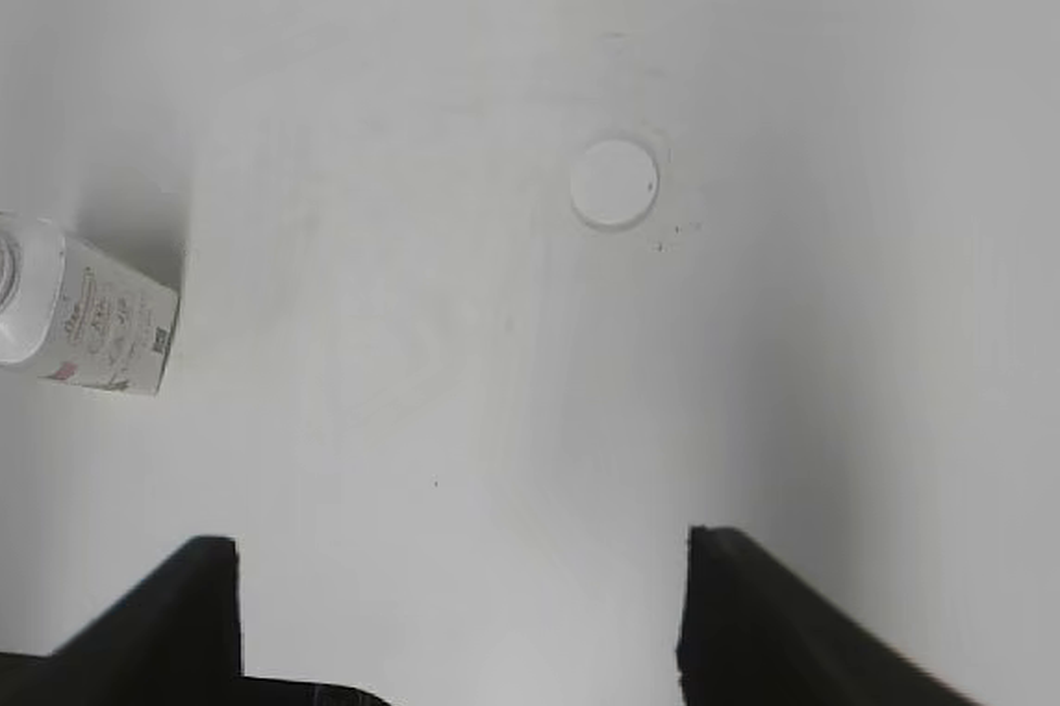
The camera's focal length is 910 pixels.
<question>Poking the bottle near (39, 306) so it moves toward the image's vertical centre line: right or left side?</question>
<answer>left</answer>
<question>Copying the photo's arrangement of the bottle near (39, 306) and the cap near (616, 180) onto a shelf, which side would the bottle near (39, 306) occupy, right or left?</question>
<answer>left</answer>
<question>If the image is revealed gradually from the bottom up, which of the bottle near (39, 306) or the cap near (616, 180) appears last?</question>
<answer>the cap</answer>
